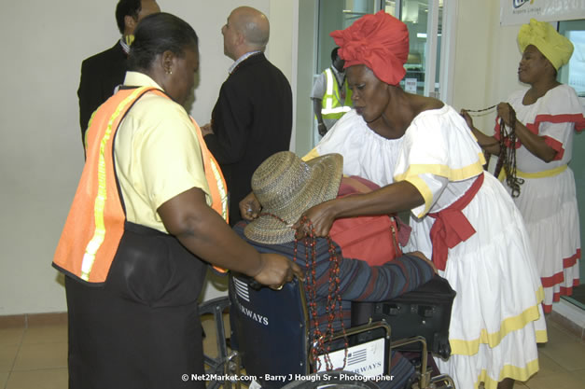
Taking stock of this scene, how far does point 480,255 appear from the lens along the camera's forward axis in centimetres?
198

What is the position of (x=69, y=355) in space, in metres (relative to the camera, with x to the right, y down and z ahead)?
(-0.67, 0.49, 1.60)

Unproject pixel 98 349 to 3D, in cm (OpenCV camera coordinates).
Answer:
(-55, 44, 150)

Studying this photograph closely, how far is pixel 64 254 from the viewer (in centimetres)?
147

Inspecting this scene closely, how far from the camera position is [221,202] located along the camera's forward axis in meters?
1.52

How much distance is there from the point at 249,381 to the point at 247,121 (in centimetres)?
152

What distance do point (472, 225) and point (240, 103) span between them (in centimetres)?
145

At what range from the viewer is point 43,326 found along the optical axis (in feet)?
11.9

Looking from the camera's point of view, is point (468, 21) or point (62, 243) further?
point (468, 21)

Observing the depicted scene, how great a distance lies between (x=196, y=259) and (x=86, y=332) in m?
0.37

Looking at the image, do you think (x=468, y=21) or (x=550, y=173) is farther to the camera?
(x=468, y=21)

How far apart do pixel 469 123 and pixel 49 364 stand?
110 inches

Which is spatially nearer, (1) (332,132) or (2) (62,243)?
(2) (62,243)

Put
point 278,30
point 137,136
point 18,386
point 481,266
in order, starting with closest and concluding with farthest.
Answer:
point 137,136 < point 481,266 < point 18,386 < point 278,30

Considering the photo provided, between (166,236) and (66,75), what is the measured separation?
2.38 m

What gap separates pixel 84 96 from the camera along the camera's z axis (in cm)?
312

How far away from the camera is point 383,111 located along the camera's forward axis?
6.56 ft

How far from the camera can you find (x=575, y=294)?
376 cm

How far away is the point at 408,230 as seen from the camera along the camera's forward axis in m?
2.07

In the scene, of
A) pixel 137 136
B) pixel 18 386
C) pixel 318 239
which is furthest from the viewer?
pixel 18 386

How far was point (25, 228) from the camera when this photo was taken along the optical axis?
3.50 m

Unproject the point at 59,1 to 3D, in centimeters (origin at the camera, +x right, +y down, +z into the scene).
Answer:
(-145, -120, 329)

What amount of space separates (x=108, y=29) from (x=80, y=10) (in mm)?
196
